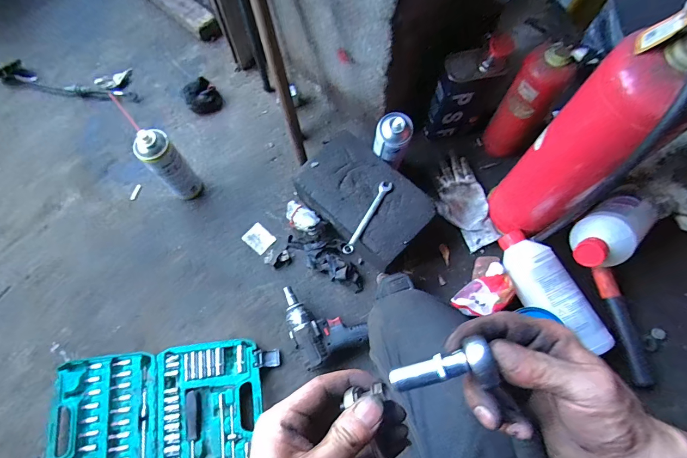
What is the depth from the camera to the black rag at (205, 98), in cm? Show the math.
Edges: (192, 80), (211, 114)
True span across the line of sight ≈ 9.0 cm
Span in pixels = √((211 - 192)² + (114 - 80)²) = 39 px
Focal length ≈ 360 px
Depth = focal length × true span / span in pixels = 360 × 9.0 / 39 = 83.1 cm
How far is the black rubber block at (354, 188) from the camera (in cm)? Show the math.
Edges: (316, 153), (410, 242)
True span across the line of sight ≈ 26.3 cm
Span in pixels = √((410 - 316)² + (242 - 153)²) = 129 px
Depth = focal length × true span / span in pixels = 360 × 26.3 / 129 = 73.4 cm
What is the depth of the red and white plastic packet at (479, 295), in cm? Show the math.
Edges: (450, 303), (513, 284)
True span across the line of sight ≈ 12.5 cm
Span in pixels = √((513 - 450)² + (303 - 284)²) = 66 px
Depth = focal length × true span / span in pixels = 360 × 12.5 / 66 = 68.2 cm
